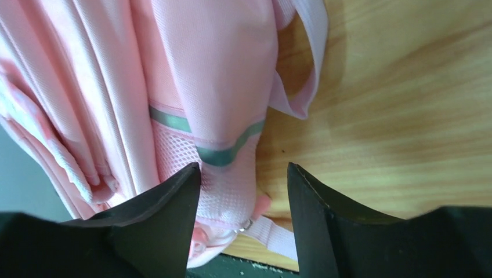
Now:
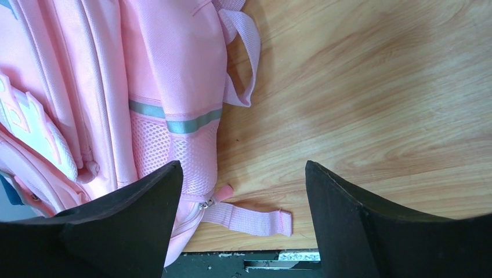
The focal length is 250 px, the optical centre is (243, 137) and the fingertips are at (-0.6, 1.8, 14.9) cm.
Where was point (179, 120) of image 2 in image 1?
[209, 148]
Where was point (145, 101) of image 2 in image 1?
[170, 111]
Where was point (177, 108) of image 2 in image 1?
[208, 132]
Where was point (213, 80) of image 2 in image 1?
[256, 86]
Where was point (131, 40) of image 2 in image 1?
[146, 26]
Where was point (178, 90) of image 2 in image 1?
[209, 108]
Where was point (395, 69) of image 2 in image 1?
out of view
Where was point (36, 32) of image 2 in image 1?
[11, 26]
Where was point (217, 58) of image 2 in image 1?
[264, 54]
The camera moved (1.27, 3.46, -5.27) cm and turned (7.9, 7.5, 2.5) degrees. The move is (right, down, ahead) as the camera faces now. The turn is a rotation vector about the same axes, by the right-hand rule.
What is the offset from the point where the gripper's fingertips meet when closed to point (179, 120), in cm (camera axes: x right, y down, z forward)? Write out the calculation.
In image 1: (209, 148)
Lens distortion: small
Corrected for the turn = (209, 148) rotated by (-7.9, -7.5, -2.5) degrees = (175, 186)
Disparity in y = 186 − 120 = 66 px
Pixels from centre = 186 − 137 = 49 px
Depth = (focal length × move down − pixels from centre × move ahead) ÷ disparity = (250 × 3.46 − 49 × (-5.27)) ÷ 66 = (865 − (-258.23)) ÷ 66 = 1123.23 ÷ 66 = 17.0 cm
Right of the camera = (x − centre x) × depth ÷ focal length = (179 − 243) × 17.0 ÷ 250 = -4.4 cm
Down from the camera = (y − centre y) × depth ÷ focal length = (120 − 137) × 17.0 ÷ 250 = -1.2 cm
From the fingertips = (right, down, depth) − fingertips = (-4.4, -1.2, 17.0) − (-0.6, 1.8, 14.9) = (-3.8, -3.0, 2.1) cm
If I closed now, would that point be between the fingertips? no
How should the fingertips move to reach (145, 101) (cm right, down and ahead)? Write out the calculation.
In image 1: (170, 111)
Lens distortion: small
Corrected for the turn = (170, 111) rotated by (-7.9, -7.5, -2.5) degrees = (133, 149)
Disparity in y = 149 − 101 = 48 px
Pixels from centre = 149 − 137 = 12 px
Depth = (focal length × move down − pixels from centre × move ahead) ÷ disparity = (250 × 3.46 − 12 × (-5.27)) ÷ 48 = (865 − (-63.24)) ÷ 48 = 928.24 ÷ 48 = 19.3 cm
Right of the camera = (x − centre x) × depth ÷ focal length = (145 − 243) × 19.3 ÷ 250 = -7.6 cm
Down from the camera = (y − centre y) × depth ÷ focal length = (101 − 137) × 19.3 ÷ 250 = -2.8 cm
From the fingertips = (right, down, depth) − fingertips = (-7.6, -2.8, 19.3) − (-0.6, 1.8, 14.9) = (-7.0, -4.6, 4.4) cm
If I closed now, would that point be between the fingertips? no
